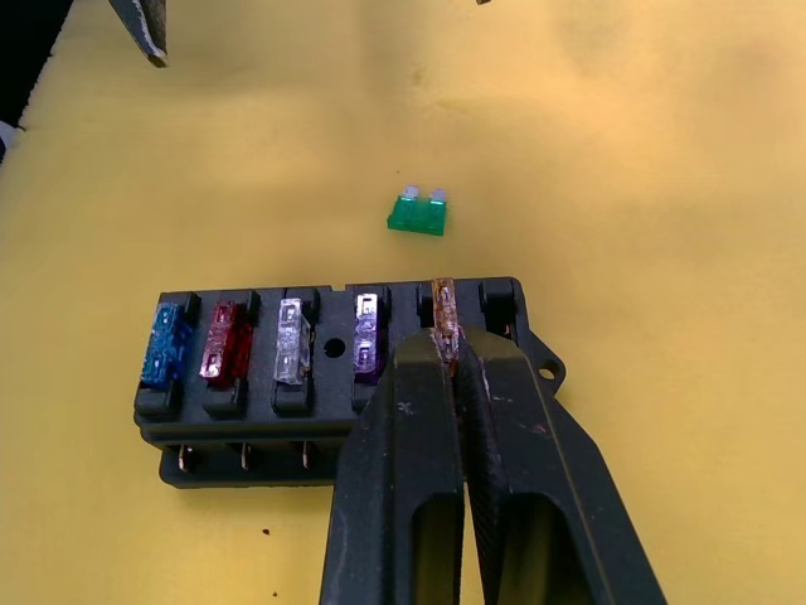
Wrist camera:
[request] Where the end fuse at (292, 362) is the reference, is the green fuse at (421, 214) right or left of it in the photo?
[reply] right
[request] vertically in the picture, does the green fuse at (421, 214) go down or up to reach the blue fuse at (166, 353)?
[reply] down
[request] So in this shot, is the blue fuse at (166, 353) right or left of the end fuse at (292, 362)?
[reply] left
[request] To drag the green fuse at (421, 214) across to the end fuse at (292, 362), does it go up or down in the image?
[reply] down
